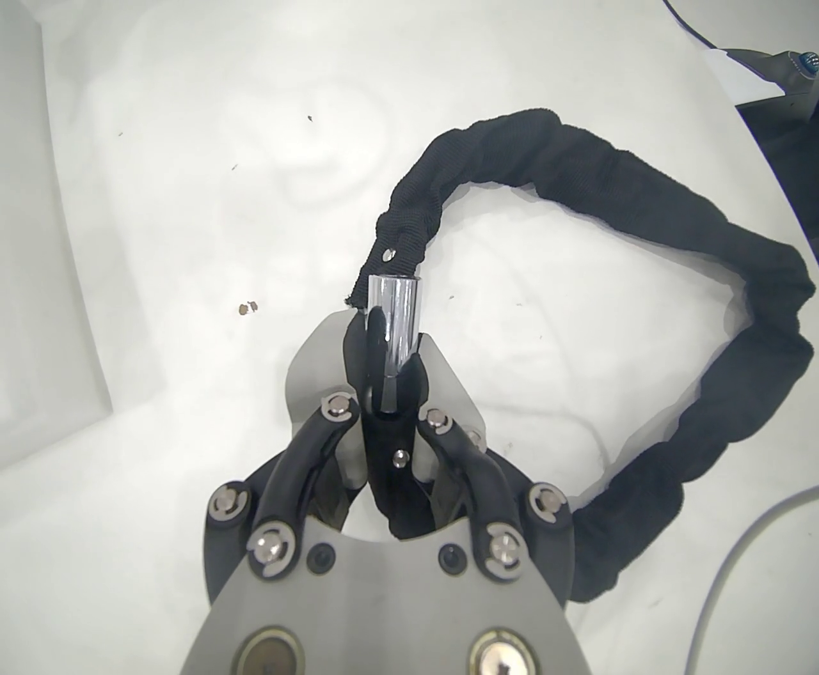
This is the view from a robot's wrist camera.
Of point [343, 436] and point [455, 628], point [455, 628] is higher.
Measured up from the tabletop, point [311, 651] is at 8.6 cm.
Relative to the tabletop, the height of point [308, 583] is 7.8 cm.
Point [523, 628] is 8.2 cm above the tabletop.
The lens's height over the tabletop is 13.7 cm.
